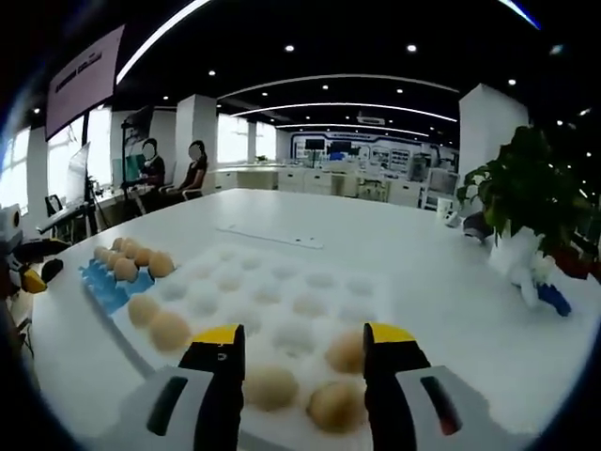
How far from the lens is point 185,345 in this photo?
0.428 feet

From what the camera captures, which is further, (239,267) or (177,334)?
(239,267)

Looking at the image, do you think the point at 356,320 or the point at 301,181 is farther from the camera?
the point at 301,181

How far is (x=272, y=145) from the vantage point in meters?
6.33

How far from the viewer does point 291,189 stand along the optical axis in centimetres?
284.8

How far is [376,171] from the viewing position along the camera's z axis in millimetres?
2978

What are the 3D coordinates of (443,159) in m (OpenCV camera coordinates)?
(4.703, -2.485, 5.104)

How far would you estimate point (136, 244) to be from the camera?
26.5 cm

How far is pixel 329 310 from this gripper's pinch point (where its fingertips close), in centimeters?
7.9

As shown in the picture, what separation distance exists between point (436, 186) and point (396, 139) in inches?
168.07

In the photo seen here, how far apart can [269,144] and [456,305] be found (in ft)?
22.68

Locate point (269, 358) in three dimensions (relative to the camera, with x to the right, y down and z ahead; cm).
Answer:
(-2.7, 10.2, 13.7)

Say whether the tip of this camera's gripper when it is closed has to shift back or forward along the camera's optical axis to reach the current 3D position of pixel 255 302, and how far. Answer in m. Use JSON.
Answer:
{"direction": "forward", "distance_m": 0.081}

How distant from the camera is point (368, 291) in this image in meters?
0.23

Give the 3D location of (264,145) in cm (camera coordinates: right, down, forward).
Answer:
(-131.3, -294.6, 609.2)

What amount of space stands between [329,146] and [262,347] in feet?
19.81

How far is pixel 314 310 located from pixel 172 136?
5714 millimetres

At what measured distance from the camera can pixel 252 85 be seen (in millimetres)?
3476

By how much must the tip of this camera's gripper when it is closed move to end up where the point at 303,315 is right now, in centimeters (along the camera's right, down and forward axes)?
(-1.1, 2.9, 6.5)

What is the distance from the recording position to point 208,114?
373.9 cm

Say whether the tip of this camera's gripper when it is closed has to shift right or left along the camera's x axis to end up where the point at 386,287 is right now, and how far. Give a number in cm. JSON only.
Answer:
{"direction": "right", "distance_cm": 9.7}

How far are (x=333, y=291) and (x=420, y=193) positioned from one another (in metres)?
2.56

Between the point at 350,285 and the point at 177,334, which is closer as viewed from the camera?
the point at 177,334

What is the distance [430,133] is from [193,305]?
7.25 metres

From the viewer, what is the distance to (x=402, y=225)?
1.920ft

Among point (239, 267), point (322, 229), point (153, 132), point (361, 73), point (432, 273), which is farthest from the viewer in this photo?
point (153, 132)

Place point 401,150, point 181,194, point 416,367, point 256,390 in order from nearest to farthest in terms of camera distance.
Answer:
point 416,367 < point 256,390 < point 181,194 < point 401,150
